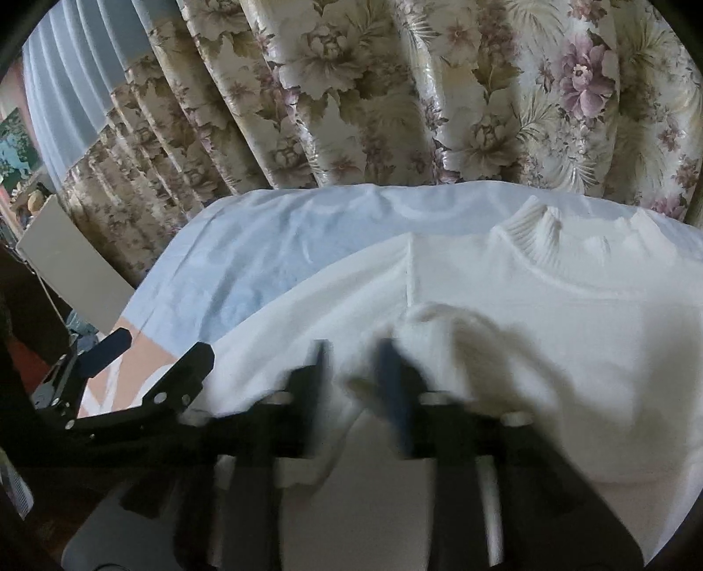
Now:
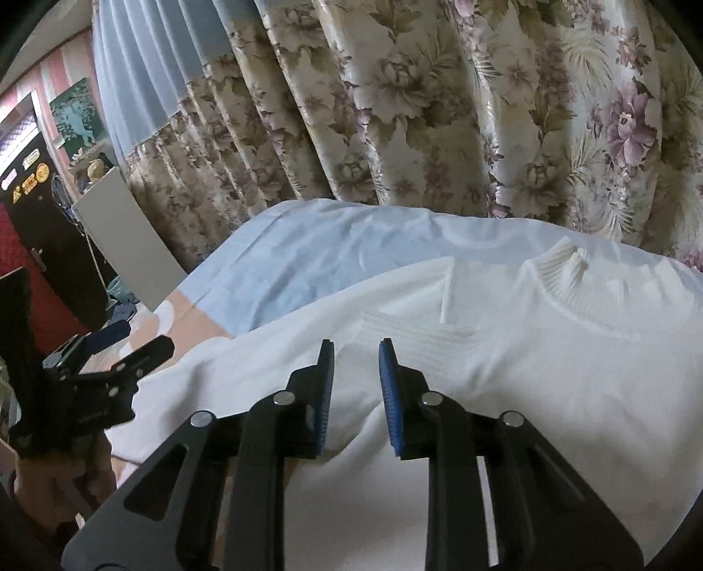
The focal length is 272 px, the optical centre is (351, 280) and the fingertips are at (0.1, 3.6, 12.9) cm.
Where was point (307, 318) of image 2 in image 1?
[257, 329]
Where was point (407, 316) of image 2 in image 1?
[369, 310]
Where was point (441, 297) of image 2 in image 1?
[404, 282]
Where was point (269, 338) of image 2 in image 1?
[221, 357]
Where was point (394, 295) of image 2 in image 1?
[349, 288]
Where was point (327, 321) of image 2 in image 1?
[278, 329]
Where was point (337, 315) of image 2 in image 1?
[288, 321]
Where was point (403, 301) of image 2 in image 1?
[361, 293]
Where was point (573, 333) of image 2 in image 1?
[558, 300]
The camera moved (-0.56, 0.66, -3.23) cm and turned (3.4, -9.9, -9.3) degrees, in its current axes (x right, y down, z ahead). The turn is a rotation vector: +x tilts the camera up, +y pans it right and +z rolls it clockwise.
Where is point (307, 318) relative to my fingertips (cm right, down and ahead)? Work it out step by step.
Match in image 1: (257, 329)
Lens distortion: too large to triangulate
Estimated depth ~ 22.8 cm
Right of the camera = (x - centre x) * depth / focal length = (307 - 351) * 22.8 / 272 = -3.7 cm
Down from the camera = (y - centre y) * depth / focal length = (318 - 280) * 22.8 / 272 = 3.2 cm
From the fingertips = (right, down, depth) - fingertips = (-3.7, 3.2, 22.8) - (0.1, 3.6, 12.9) = (-3.8, -0.4, 9.9) cm
Between the fingers? no
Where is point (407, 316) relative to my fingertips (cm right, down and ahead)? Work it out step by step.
Match in image 1: (369, 310)
Lens distortion: small
With the camera's turn undone = (369, 310) rotated by (-3.4, 9.9, 9.3) degrees = (411, 334)
Disparity in y = 334 - 316 = 18 px
Pixels from centre = 334 - 280 = 54 px
Depth = (focal length * move down - pixels from centre * move ahead) / disparity = (272 * 0.66 - 54 * (-3.23)) / 18 = (179.52 - (-174.42)) / 18 = 353.94 / 18 = 19.7 cm
Right of the camera = (x - centre x) * depth / focal length = (407 - 351) * 19.7 / 272 = 4.1 cm
Down from the camera = (y - centre y) * depth / focal length = (316 - 280) * 19.7 / 272 = 2.6 cm
From the fingertips = (right, down, depth) - fingertips = (4.1, 2.6, 19.7) - (0.1, 3.6, 12.9) = (4.0, -1.0, 6.8) cm
Between the fingers? no
